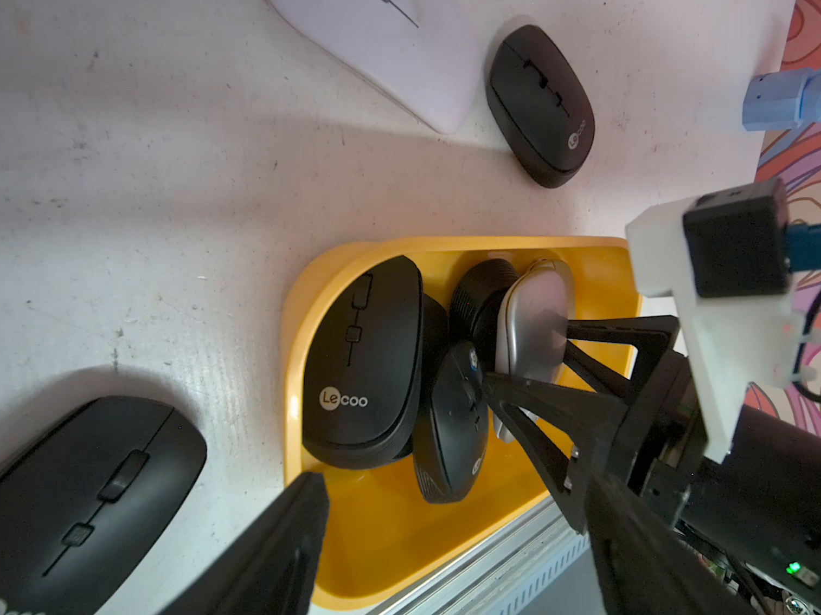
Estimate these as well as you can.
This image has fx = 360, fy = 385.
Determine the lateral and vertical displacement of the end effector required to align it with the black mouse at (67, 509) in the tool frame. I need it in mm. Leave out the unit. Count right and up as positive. [-135, -34]
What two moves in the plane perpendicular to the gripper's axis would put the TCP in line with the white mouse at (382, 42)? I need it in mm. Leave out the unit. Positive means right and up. [-33, 108]
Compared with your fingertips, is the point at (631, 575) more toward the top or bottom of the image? bottom
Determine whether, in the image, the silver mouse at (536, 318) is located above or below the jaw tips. above
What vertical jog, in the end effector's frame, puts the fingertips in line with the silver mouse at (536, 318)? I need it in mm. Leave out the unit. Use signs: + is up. -26
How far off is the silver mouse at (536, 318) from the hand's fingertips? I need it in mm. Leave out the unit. 139
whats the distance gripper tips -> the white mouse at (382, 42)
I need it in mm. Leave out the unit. 178
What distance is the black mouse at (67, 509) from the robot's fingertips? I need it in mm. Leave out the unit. 141
